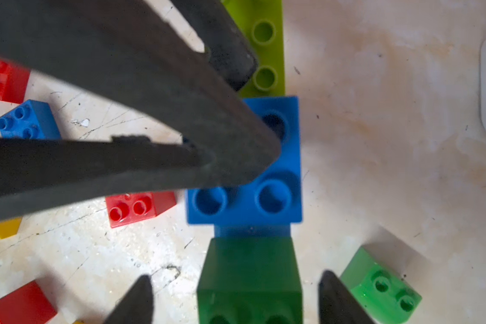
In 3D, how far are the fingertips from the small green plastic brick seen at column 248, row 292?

1.6cm

